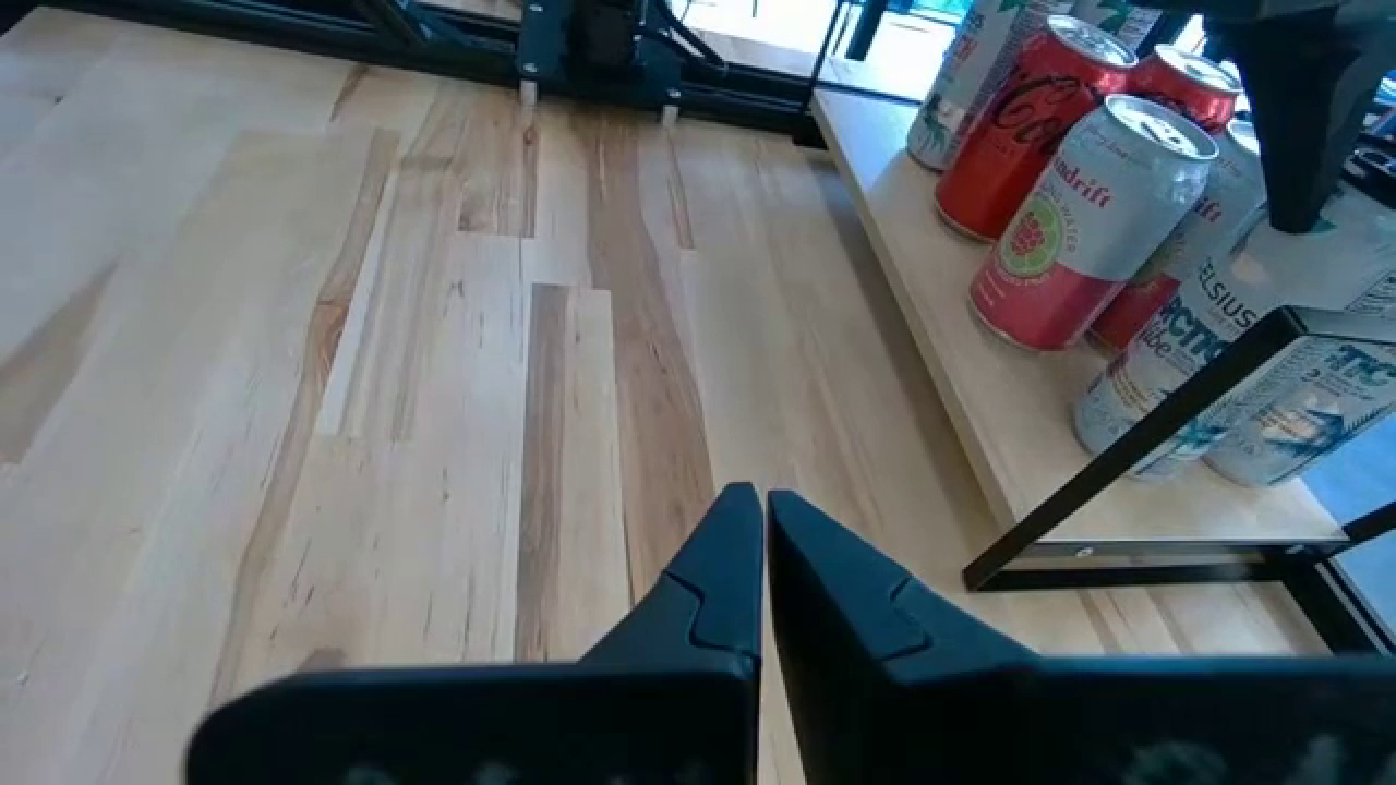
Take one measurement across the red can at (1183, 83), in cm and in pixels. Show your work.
Real size ≈ 5.7 cm
Endpoints: (1142, 62), (1233, 108)
Apparent size = sqrt((1233 - 1142)^2 + (108 - 62)^2) = 102 px
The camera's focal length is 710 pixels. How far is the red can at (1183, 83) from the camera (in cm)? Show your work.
Distance from the camera = focal length * real size / apparent size = 710 * 5.7 / 102 = 39.7 cm
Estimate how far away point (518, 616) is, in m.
0.271
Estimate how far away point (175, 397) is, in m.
0.294
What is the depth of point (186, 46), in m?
0.462
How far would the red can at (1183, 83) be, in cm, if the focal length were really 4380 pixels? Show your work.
Distance from the camera = focal length * real size / apparent size = 4380 * 5.7 / 102 = 244.8 cm
